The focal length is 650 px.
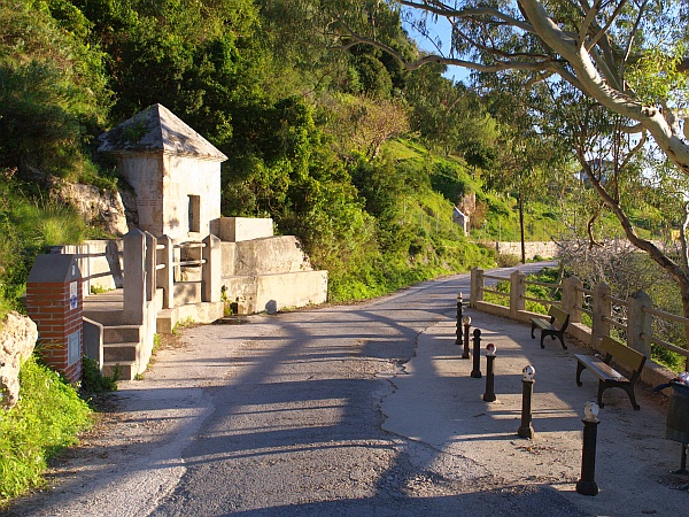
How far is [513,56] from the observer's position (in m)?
15.3

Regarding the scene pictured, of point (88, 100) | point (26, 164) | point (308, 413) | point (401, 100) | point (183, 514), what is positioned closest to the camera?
point (183, 514)

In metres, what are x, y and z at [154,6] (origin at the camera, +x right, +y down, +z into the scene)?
(-6.72, -8.91, 23.12)

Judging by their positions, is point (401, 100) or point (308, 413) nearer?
point (308, 413)

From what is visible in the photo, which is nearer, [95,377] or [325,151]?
[95,377]

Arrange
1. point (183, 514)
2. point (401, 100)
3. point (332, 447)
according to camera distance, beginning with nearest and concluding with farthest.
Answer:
point (183, 514) < point (332, 447) < point (401, 100)

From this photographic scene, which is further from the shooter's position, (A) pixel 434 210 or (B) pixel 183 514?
(A) pixel 434 210

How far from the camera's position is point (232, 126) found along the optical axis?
2173 centimetres

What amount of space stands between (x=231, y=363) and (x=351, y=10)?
9.23m

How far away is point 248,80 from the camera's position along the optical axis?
2233 centimetres

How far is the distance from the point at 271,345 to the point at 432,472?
7014 millimetres

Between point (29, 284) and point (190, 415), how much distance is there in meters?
2.40

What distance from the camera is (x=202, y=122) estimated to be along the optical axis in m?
21.1

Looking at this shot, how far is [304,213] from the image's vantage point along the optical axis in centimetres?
2384

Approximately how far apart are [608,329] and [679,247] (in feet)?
41.6

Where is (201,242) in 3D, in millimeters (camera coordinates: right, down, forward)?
(-3442, -373, 15742)

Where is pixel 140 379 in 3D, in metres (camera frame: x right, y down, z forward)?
(-2.92, 1.74, 9.38)

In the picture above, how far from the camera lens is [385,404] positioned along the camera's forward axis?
8406 mm

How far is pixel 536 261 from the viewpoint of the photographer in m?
50.9

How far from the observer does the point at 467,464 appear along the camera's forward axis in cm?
630

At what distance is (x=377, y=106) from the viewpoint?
41750mm

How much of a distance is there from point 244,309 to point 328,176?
1011 centimetres

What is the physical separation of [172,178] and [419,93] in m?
7.55
